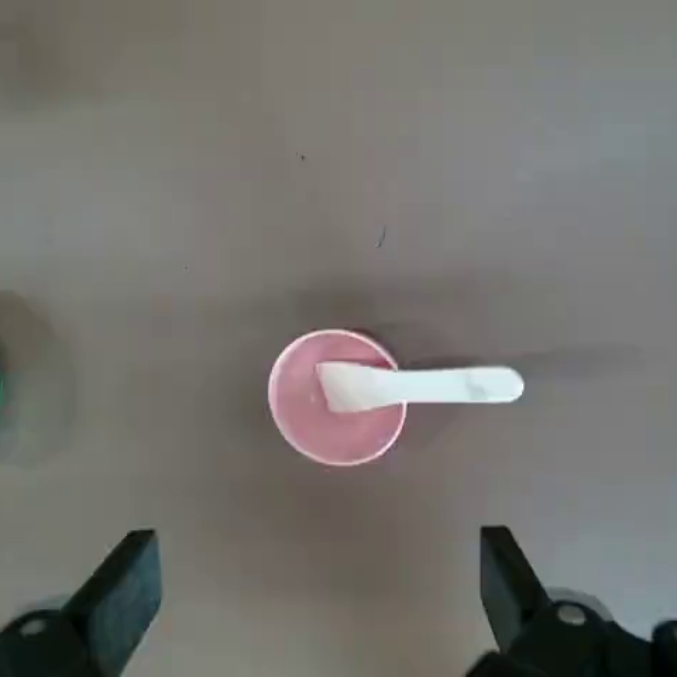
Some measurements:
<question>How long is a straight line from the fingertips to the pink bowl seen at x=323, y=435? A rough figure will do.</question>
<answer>It's 34 centimeters.</answer>
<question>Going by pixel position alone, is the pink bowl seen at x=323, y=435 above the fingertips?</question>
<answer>Yes.</answer>
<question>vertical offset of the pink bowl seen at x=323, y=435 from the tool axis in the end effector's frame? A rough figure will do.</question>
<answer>It's 7 centimeters down.</answer>
